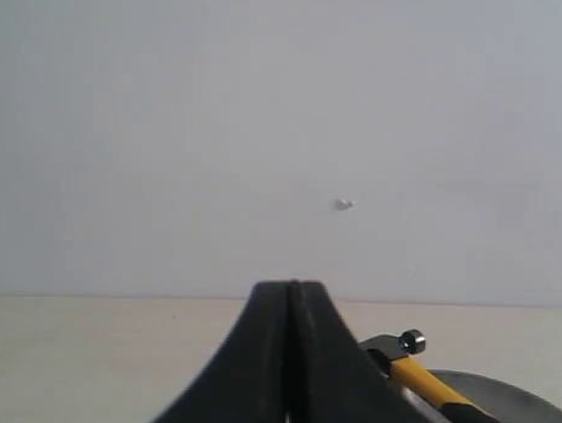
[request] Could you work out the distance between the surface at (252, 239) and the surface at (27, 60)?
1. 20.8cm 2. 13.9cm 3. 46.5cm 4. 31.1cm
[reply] 4
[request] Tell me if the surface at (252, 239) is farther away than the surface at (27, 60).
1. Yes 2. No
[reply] 1
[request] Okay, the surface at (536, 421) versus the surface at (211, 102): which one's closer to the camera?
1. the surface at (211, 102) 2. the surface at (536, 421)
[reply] 2
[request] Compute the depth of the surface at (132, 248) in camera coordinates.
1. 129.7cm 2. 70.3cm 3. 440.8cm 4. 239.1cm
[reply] 2
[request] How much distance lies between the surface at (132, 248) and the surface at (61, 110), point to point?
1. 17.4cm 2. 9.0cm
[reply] 1
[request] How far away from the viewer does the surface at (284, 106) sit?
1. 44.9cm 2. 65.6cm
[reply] 2
